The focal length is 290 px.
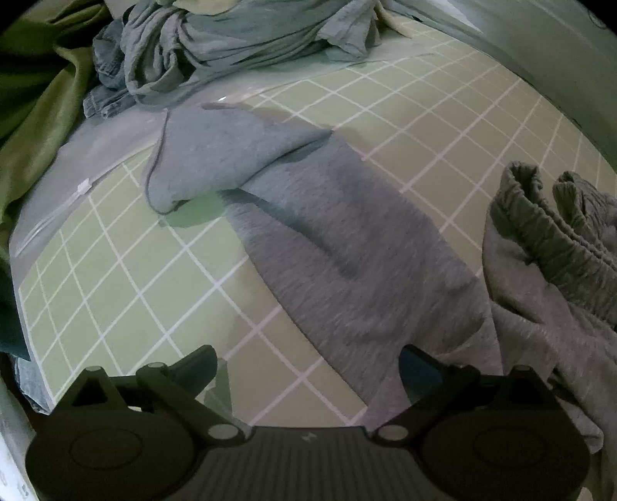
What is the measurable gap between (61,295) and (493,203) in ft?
1.149

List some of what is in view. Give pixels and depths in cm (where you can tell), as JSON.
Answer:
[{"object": "green checked sheet", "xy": [116, 278], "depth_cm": 17.8}, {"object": "gathered waistband", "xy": [558, 230]}]

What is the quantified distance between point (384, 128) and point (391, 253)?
11.4 cm

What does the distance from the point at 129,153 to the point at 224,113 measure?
0.105 metres

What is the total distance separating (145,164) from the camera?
0.208 m

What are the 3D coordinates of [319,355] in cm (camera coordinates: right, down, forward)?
(0.7, 4.5, 15.5)

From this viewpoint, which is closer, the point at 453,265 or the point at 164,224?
the point at 453,265

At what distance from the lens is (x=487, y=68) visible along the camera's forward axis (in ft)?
0.796

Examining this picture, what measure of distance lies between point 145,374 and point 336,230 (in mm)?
129

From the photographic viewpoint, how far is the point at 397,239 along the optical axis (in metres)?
0.167

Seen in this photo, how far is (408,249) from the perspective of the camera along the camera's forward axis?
164 millimetres

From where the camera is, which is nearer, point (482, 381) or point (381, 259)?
point (482, 381)

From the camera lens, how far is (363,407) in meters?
0.143

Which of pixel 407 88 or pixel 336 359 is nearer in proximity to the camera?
pixel 336 359

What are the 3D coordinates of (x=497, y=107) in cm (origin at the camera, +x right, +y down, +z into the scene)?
(20.3, -17.6, 21.4)

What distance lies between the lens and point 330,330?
15.8 centimetres

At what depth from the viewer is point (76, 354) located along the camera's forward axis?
0.160 metres

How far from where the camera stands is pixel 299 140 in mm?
184
